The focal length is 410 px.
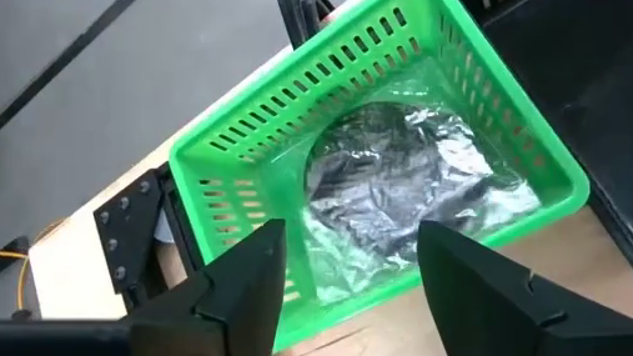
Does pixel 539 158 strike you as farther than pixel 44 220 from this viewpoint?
No

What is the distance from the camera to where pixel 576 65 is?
0.180m

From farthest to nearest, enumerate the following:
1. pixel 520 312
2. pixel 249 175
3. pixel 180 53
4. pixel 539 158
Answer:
pixel 180 53
pixel 249 175
pixel 539 158
pixel 520 312

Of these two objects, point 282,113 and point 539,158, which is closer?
point 539,158

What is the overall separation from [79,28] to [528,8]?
202.8 cm

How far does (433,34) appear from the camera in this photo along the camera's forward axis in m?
0.183

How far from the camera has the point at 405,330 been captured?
20.3cm

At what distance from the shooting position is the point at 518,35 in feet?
0.624

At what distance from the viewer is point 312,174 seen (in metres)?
0.211

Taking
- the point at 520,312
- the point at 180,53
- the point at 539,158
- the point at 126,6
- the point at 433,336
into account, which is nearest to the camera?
the point at 520,312

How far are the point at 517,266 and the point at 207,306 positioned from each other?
0.057 metres

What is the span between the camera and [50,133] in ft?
5.779

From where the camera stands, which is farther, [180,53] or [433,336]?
[180,53]

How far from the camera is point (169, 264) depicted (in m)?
0.259

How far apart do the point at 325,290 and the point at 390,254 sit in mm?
39

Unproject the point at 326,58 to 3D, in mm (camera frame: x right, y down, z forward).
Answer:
(5, -54, 183)

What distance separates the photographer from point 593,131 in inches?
6.89

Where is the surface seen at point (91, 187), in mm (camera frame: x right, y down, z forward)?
(-893, 40, 1598)

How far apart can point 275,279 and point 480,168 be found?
4.14 inches

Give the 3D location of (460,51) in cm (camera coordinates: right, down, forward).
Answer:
(5.8, -5.1, 16.4)

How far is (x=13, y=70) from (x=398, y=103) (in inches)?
93.47

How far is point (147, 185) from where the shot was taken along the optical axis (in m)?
0.254

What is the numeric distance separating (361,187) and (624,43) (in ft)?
0.429
